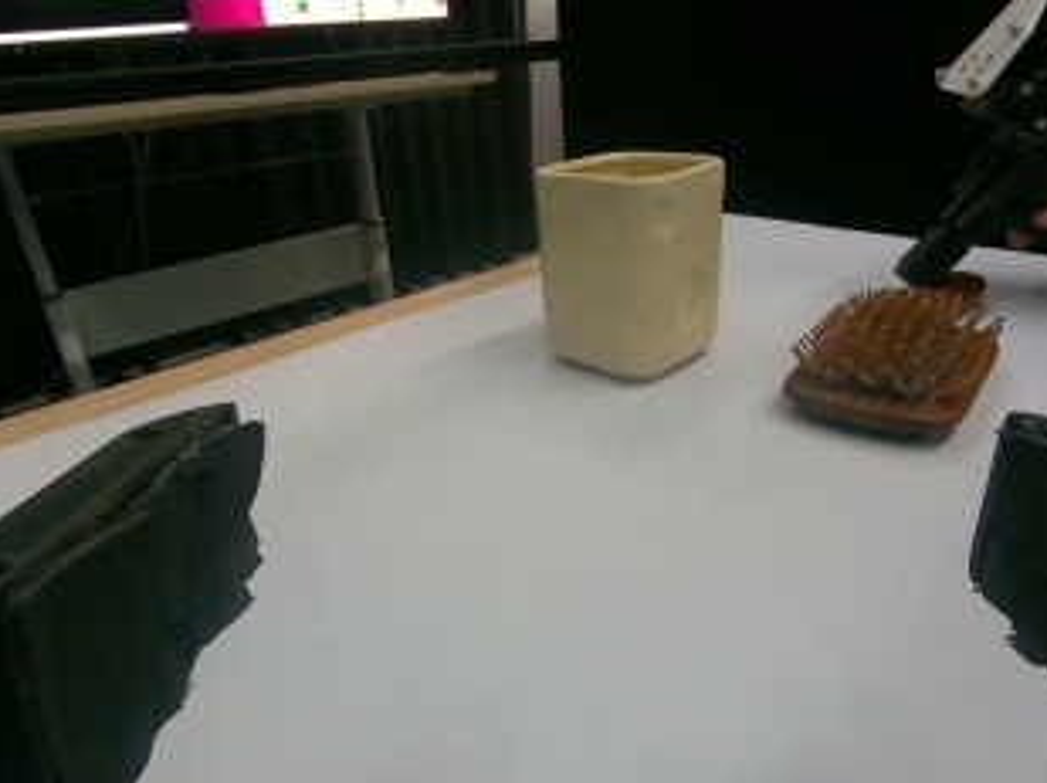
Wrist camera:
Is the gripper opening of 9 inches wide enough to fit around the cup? Yes
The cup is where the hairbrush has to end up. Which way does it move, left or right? Left
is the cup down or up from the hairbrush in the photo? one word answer Up
